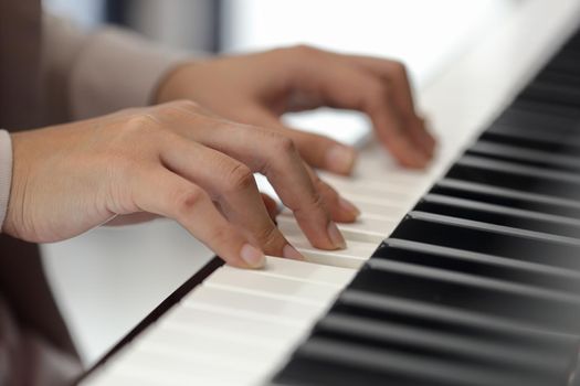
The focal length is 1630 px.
[request] Let's figure out how wide the black piano key at (440,344) is. [meters] Tell me briefly.
[reply] Probably around 0.009 m.
[request] Please tell me how long the black piano key at (440,344) is. [meters] Tell me briefly.
[reply] My estimate is 0.085 m.
